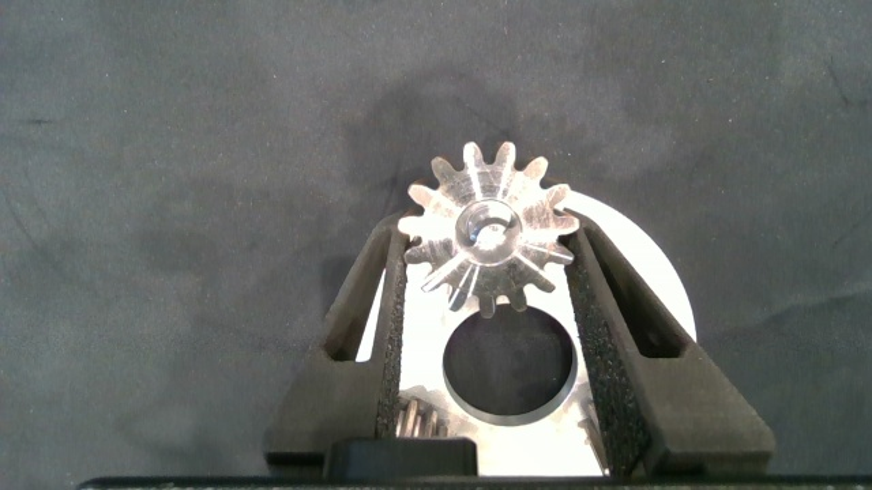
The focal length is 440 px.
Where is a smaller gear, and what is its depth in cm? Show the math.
Pixel: (488, 226)
Endpoints: (471, 144), (503, 296)
Apparent size = √((503 - 471)² + (296 - 144)²) = 155 px
True size ≈ 3.7 cm
Distance from the camera = focal length · true size / apparent size = 440 · 3.7 / 155 = 10.5 cm
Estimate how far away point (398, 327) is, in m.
0.091
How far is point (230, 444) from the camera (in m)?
0.187
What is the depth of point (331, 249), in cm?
16.7
